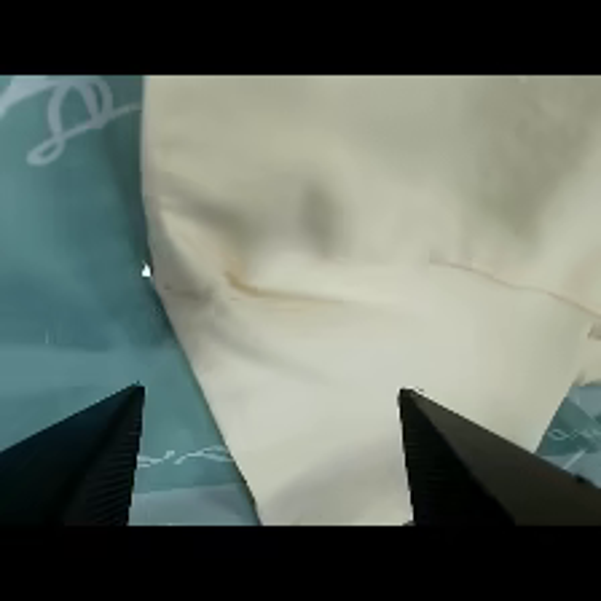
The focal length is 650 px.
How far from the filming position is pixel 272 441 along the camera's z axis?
0.773 ft

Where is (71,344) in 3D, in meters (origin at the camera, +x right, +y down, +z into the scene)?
(-0.055, 0.009, 0.169)

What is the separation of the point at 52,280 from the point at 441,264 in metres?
0.12

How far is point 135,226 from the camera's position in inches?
6.04

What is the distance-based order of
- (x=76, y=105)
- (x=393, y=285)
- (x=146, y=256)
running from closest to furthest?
(x=76, y=105) → (x=146, y=256) → (x=393, y=285)

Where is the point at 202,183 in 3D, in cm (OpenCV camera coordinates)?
(-1.8, -3.0, 15.3)

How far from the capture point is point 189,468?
22.3cm

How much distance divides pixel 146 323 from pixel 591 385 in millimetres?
250

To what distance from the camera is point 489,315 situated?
243 millimetres

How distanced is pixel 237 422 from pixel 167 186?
9.8 cm

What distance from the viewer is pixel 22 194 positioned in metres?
0.14

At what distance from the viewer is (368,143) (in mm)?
167

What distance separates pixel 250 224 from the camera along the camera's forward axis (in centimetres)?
16.9

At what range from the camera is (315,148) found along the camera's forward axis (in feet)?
0.53

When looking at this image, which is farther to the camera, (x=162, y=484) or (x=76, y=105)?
(x=162, y=484)

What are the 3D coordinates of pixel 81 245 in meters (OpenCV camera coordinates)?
(-0.046, -0.015, 0.151)

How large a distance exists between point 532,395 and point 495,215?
13.1 centimetres

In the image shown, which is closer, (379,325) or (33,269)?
(33,269)

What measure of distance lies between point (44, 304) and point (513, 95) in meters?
0.14

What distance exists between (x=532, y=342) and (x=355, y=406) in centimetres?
8.4

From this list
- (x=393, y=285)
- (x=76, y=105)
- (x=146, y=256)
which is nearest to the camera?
(x=76, y=105)

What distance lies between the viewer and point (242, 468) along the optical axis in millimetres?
238

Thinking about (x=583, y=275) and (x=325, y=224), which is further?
(x=583, y=275)
